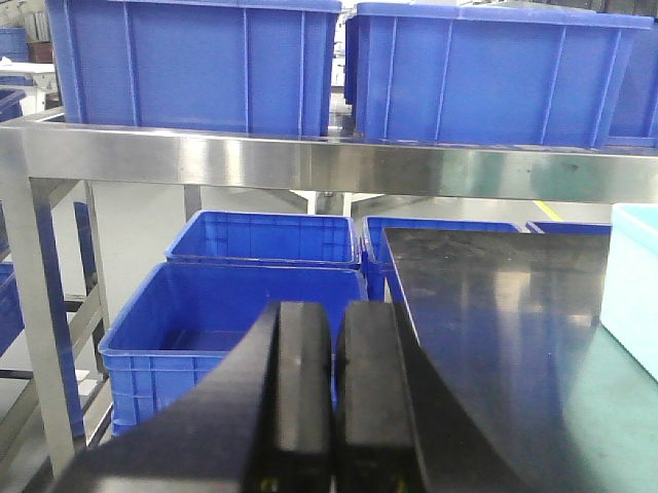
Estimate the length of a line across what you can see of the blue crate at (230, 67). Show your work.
Actual size ≈ 32.2 cm
Edge pixels: (58, 67), (330, 67)
Size in the image = 330 - 58 = 272 px
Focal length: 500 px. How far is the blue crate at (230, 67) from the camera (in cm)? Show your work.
Depth = focal length · actual size / size in the image = 500 · 32.2 / 272 = 59.2 cm
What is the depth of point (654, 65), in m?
0.730
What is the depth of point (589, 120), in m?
0.641
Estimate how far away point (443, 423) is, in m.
0.077
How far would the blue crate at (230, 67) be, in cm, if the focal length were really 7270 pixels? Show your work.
Depth = focal length · actual size / size in the image = 7270 · 32.2 / 272 = 860.6 cm
